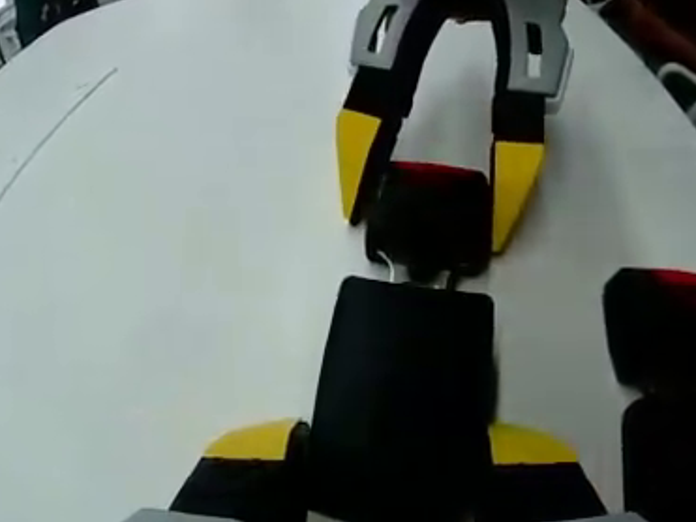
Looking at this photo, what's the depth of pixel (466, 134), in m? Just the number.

0.218

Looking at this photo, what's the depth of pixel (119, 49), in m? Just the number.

0.394

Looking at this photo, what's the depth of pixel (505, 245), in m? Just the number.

0.167

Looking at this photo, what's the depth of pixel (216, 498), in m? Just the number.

0.071

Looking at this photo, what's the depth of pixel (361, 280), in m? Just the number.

0.125

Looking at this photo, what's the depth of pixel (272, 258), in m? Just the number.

0.173

